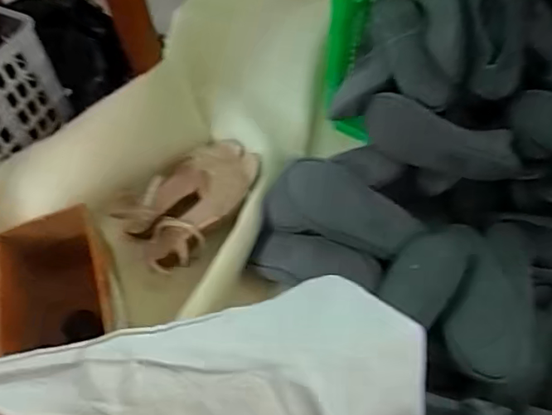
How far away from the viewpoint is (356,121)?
102.4 centimetres

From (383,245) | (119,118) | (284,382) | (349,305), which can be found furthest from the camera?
(119,118)

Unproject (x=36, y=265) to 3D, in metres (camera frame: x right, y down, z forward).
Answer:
(-0.369, 0.089, 0.819)

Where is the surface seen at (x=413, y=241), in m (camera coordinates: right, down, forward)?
(0.197, 0.048, 0.761)

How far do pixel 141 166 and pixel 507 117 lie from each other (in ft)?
2.003

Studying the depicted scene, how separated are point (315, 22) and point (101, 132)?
0.490 meters

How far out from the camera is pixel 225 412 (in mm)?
360

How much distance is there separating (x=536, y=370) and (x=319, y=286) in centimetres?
49.3

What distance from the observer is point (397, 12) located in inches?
33.49

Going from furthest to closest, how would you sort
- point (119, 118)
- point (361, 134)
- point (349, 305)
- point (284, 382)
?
1. point (361, 134)
2. point (119, 118)
3. point (349, 305)
4. point (284, 382)

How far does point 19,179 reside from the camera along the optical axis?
915mm

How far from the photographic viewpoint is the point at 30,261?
2.676 ft

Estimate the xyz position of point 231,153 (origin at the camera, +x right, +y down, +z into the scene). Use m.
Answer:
(-0.080, -0.098, 0.958)

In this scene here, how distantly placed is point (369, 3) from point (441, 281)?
0.486 meters

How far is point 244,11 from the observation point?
1081 millimetres

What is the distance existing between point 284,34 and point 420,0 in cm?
34.8

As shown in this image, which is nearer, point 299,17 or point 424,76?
point 424,76

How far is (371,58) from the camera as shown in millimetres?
826

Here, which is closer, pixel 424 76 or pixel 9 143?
pixel 424 76

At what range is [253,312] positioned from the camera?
1.414ft

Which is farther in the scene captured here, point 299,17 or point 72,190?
point 299,17

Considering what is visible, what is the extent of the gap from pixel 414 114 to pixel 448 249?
0.702 ft

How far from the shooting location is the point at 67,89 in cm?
101.9
